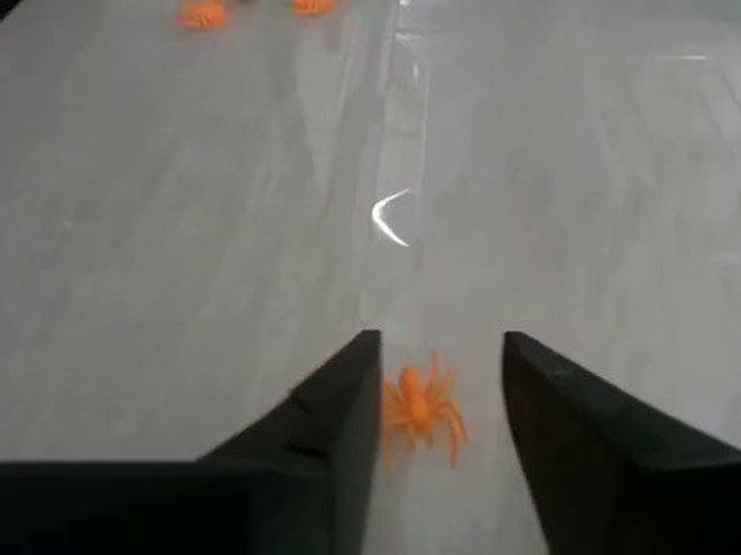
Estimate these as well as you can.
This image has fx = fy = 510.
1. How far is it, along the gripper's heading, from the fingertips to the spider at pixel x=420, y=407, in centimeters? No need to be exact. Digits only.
2
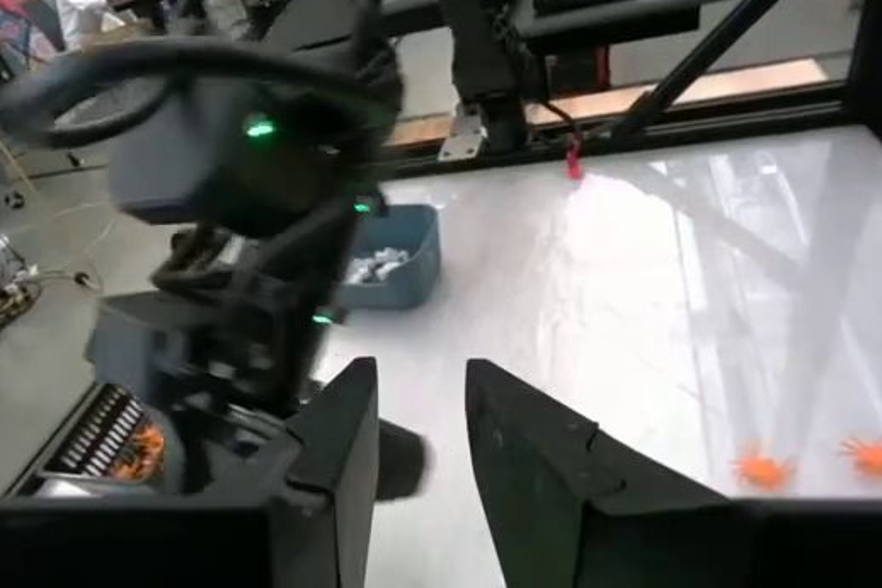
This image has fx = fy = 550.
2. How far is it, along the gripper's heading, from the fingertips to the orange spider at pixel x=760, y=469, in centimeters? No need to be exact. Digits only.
17
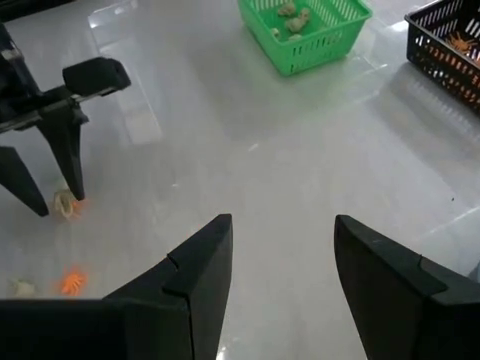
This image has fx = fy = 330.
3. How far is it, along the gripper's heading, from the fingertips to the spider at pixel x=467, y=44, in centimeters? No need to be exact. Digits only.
32
